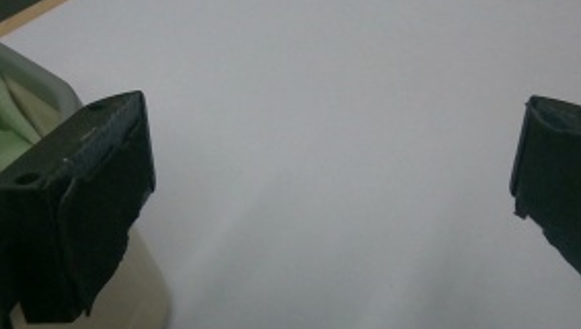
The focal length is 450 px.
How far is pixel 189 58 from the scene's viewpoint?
298 millimetres

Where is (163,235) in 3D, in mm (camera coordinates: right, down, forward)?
(-55, 30, 196)

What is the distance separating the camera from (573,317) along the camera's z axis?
139 millimetres

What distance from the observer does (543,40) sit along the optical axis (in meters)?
0.240

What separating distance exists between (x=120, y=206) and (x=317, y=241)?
10.3 cm

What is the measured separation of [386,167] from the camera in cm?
19.7

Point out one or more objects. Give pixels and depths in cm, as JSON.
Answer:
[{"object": "bin", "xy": [21, 75], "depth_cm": 13.7}]

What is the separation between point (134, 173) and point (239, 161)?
126 millimetres

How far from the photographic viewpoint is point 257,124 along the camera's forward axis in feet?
0.773

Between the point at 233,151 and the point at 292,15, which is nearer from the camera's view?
the point at 233,151

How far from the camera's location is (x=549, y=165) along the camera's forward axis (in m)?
0.083

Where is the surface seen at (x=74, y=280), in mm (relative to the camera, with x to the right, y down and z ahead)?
(-34, 18, 73)

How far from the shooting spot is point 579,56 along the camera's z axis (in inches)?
8.88

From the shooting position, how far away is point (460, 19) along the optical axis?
0.886ft

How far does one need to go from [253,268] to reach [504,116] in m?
0.134

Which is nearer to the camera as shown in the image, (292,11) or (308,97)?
(308,97)

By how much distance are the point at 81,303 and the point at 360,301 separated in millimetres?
104

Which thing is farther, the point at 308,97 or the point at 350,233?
the point at 308,97
